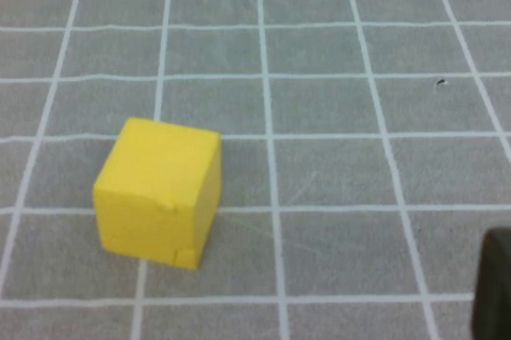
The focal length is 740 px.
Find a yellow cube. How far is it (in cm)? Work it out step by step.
Location: (159, 190)
Opposite edges: (143, 258), (171, 124)
Apparent size = √((171 - 143)² + (258 - 124)²) = 137 px
Actual size ≈ 4.8 cm
Depth = focal length × actual size / apparent size = 740 × 4.8 / 137 = 25.9 cm
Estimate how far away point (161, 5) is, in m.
0.38
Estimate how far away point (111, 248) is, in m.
0.26
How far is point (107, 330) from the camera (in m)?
0.24
